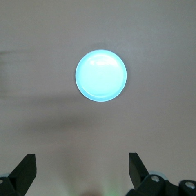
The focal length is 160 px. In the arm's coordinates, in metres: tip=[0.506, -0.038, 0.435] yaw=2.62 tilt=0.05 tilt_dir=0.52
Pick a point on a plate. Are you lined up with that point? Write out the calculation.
Plate: at (101, 76)
Going straight down, the gripper lands at: (91, 96)
Offset right in the picture ≈ 0.035 m
Offset up in the picture ≈ 0.074 m
Picture right, in the arm's axes = (cos(yaw), sin(yaw)) = (cos(2.62), sin(2.62)) = (-0.867, 0.498)
Picture up, in the arm's axes = (-sin(yaw), cos(yaw)) = (-0.498, -0.867)
Move = offset right × picture right + offset up × picture up = 0.035 × (-0.867, 0.498) + 0.074 × (-0.498, -0.867) = (-0.067, -0.047) m
New position = tip + move = (0.506, -0.038) + (-0.067, -0.047) = (0.439, -0.085) m
Length of the move = √((-0.067)² + (-0.047)²) = 0.082 m
Lined up (within 0.02 m)? 0.082 ≥ 0.02, so no
